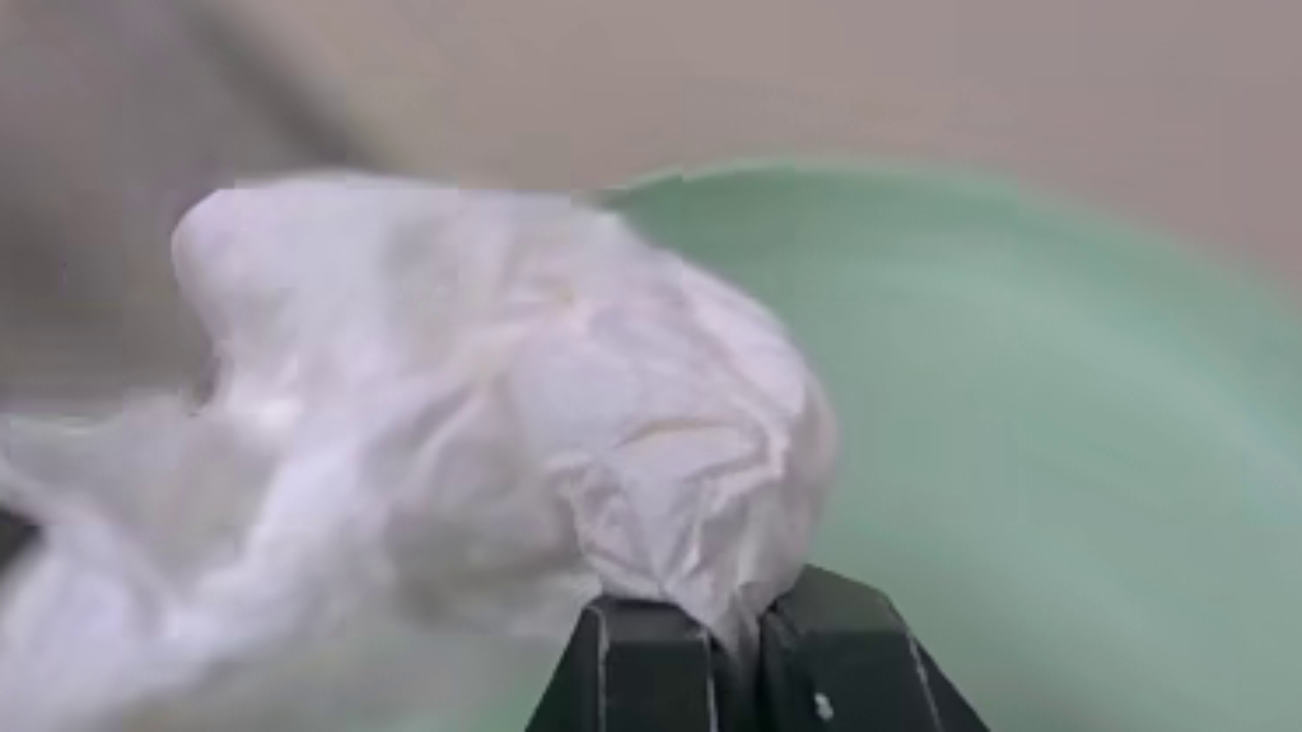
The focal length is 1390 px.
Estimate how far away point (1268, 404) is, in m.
0.235
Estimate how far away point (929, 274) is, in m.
0.253
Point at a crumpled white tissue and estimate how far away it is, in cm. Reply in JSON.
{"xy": [386, 485], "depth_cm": 10.5}
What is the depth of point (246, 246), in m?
0.121
